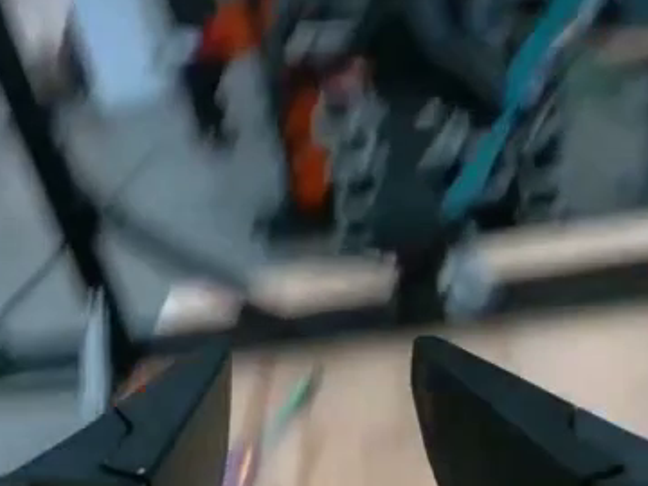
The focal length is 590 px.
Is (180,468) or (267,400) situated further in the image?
(267,400)

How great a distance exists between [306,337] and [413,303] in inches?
4.98

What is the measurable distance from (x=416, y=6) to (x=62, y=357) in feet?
1.99

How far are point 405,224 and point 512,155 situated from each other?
1756 millimetres

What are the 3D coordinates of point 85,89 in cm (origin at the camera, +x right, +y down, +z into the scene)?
(-194.2, -124.9, 457.5)

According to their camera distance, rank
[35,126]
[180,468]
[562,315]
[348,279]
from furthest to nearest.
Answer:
[348,279], [562,315], [35,126], [180,468]

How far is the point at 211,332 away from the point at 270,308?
8.0 centimetres

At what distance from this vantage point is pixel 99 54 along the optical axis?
4.48 meters

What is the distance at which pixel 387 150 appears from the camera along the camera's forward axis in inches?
24.24

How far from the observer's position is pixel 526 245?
769 mm

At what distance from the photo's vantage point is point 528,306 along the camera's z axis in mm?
647

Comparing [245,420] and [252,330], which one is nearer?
[245,420]

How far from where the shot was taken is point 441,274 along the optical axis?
681mm

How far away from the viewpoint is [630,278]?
0.66 metres

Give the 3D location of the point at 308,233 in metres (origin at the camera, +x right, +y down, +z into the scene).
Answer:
(-0.083, -0.046, 2.821)

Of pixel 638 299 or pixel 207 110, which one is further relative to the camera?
pixel 207 110

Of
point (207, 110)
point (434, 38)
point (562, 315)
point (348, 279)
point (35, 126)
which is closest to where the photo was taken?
point (434, 38)

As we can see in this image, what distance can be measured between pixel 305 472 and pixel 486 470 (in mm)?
462

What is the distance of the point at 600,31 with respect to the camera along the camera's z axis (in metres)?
2.05

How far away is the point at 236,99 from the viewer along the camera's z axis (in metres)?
2.70

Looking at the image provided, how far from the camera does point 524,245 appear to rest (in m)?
0.77

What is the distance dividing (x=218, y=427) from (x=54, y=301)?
293.5 cm

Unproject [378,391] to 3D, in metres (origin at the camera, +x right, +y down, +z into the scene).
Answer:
(0.053, 0.149, 0.589)
